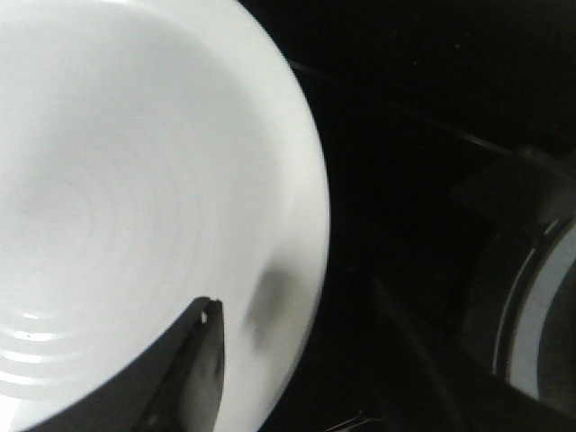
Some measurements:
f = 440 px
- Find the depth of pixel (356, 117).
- 15.6cm
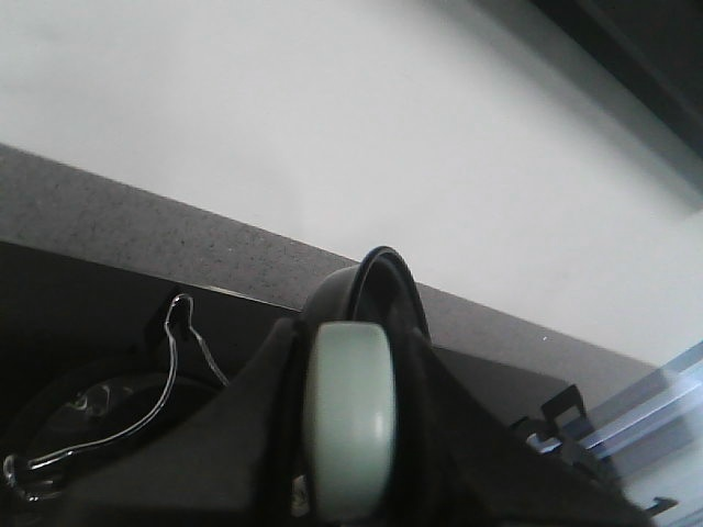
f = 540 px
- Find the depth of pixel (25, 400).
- 29.5cm
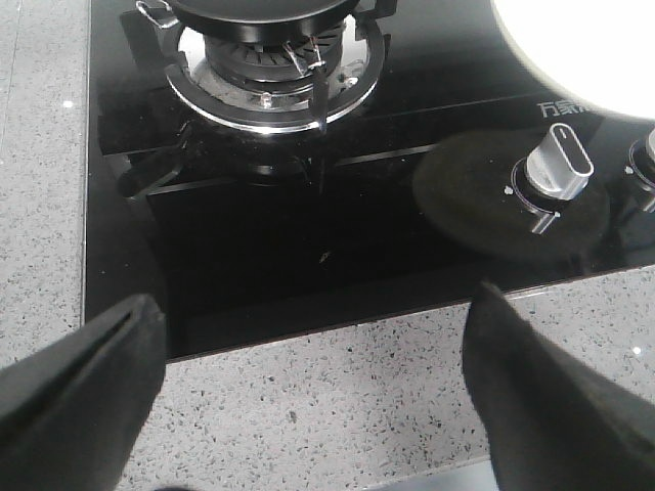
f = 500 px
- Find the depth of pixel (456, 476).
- 25.9cm
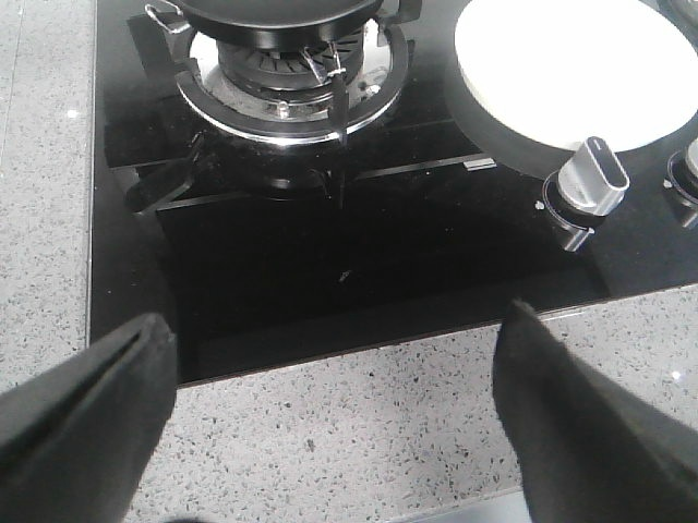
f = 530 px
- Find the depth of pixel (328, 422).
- 27.9cm
